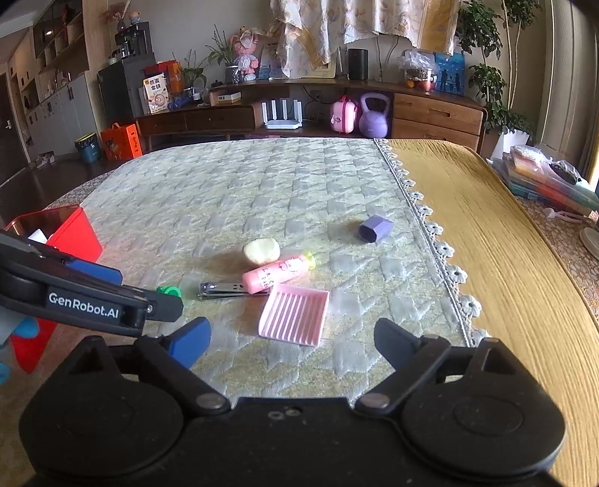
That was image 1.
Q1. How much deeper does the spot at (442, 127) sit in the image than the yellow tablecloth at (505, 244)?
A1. The difference in camera distance, the spot at (442, 127) minus the yellow tablecloth at (505, 244), is 982 mm.

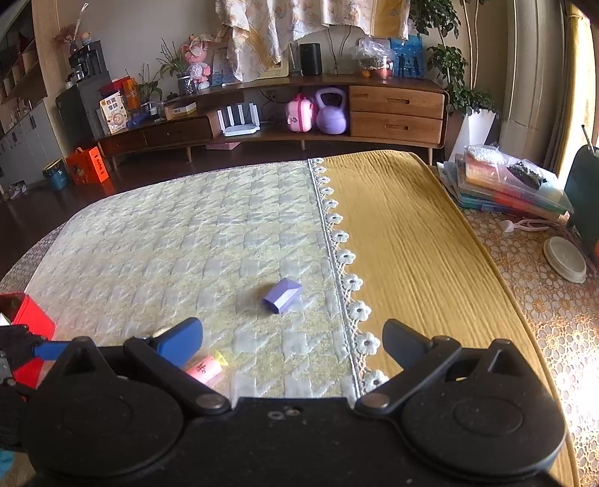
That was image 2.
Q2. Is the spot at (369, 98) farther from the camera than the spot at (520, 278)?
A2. yes

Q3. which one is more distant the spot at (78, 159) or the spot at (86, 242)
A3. Between the spot at (86, 242) and the spot at (78, 159), the one that lies farther from the camera is the spot at (78, 159).

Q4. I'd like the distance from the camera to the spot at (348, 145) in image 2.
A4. The distance between the lens and the spot at (348, 145) in image 2 is 1523 mm.

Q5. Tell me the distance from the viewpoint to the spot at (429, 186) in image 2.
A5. The distance from the camera to the spot at (429, 186) in image 2 comes out to 378 mm.

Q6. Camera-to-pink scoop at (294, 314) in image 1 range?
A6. The estimated depth of the pink scoop at (294, 314) in image 1 from the camera is 197 mm.

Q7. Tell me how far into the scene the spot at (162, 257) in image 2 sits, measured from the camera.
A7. The estimated depth of the spot at (162, 257) in image 2 from the camera is 331 mm.

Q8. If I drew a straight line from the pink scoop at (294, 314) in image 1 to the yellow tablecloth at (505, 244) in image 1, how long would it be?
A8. The distance from the pink scoop at (294, 314) in image 1 to the yellow tablecloth at (505, 244) in image 1 is 247 mm.

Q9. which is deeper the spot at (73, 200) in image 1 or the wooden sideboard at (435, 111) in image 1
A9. Measured from the camera, the farther of the spot at (73, 200) in image 1 and the wooden sideboard at (435, 111) in image 1 is the wooden sideboard at (435, 111) in image 1.

